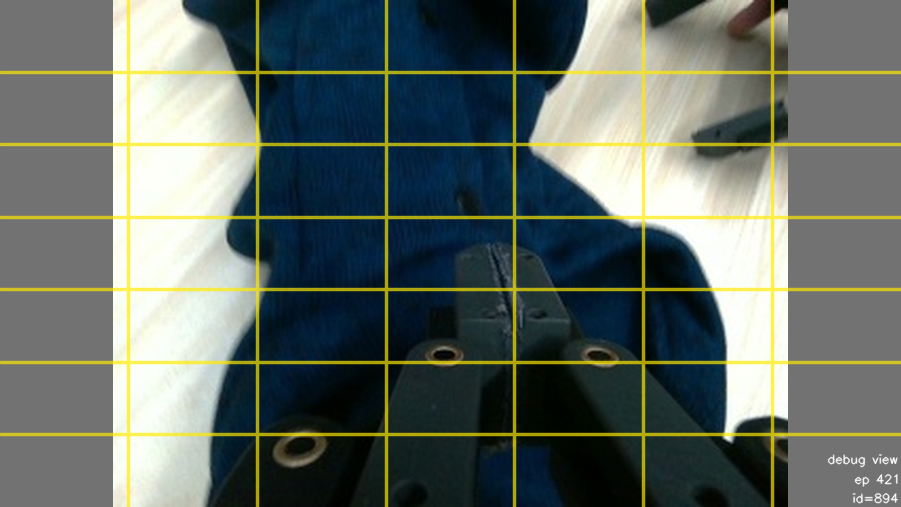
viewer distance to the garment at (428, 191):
0.152 metres
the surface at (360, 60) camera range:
0.165 metres
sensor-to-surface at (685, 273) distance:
0.185 metres
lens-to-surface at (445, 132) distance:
0.166 metres
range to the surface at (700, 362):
0.180 metres
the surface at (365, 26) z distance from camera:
0.169 metres
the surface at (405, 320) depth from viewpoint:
0.124 metres
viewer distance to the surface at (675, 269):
0.187 metres
